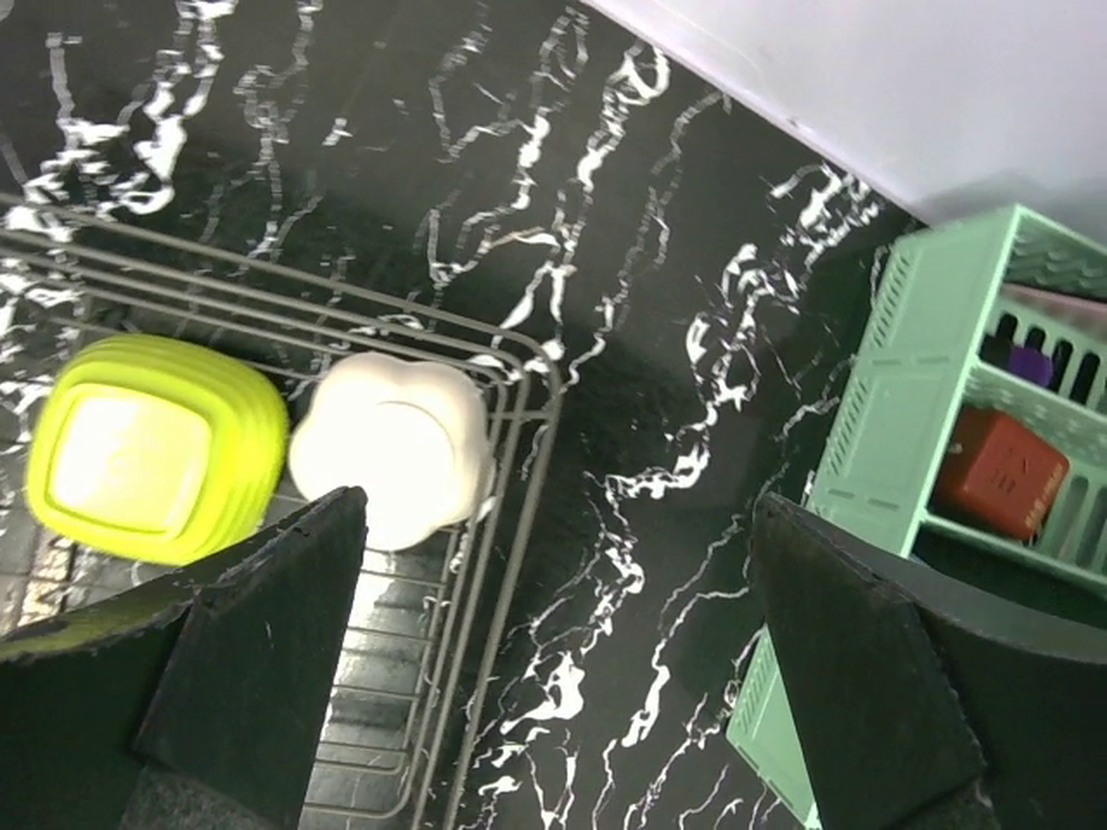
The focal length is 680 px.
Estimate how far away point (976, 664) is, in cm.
6.9
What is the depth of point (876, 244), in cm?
41.5
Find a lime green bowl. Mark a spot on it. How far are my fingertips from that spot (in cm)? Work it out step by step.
Where the fingertips would meet: pixel (552, 510), depth: about 14.9 cm
Lime green bowl: pixel (159, 440), depth: about 27.7 cm
Forward = object depth - fingertip depth = 27.7 - 14.9 = 12.8 cm
Right of the fingertips: about -16.3 cm
Down from the fingertips: about -1.2 cm
Total distance = sqrt(forward^2 + right^2 + down^2) = sqrt(12.8^2 + (-16.3)^2 + (-1.2)^2) = 20.8 cm
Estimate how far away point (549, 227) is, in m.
0.374
